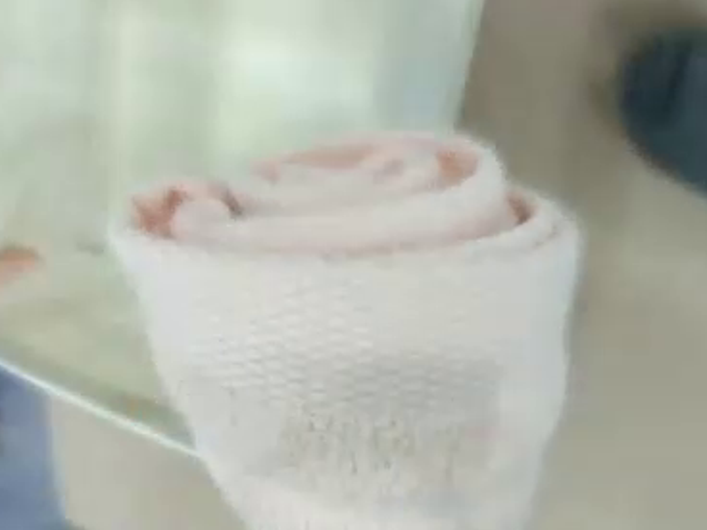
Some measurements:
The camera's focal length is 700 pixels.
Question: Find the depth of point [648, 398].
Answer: 376 millimetres

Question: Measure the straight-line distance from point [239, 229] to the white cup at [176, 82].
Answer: I can't see the white cup here.

